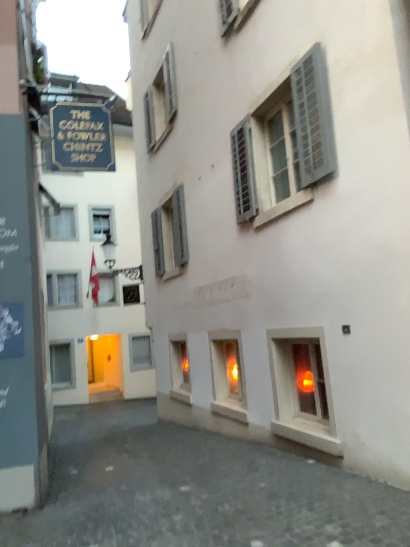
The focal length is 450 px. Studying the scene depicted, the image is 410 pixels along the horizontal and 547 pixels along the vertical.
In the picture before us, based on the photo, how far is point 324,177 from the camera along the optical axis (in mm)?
4629

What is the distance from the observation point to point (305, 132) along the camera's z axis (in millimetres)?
4848

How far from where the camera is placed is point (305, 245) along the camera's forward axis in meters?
4.97

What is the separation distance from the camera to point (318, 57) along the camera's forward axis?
464cm

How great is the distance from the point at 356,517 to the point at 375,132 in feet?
10.3

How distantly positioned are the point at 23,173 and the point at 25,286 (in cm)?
116

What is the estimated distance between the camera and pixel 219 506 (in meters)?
3.96

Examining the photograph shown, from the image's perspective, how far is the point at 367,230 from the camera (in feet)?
13.5

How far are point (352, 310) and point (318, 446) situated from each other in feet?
5.38

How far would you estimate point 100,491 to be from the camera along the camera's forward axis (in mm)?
4523

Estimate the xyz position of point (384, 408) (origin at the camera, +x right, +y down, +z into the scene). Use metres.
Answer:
(1.58, 1.23, 3.96)

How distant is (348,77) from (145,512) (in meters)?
4.37

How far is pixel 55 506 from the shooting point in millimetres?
4168

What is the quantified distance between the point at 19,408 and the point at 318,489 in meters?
2.81

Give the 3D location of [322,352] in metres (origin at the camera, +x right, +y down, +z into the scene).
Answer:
(1.28, 0.92, 4.89)

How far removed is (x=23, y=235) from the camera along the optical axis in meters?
4.43

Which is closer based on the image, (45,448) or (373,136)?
(373,136)

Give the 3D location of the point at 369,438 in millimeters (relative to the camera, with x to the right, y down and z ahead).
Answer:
(1530, 1576, 4176)

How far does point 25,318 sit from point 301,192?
314cm
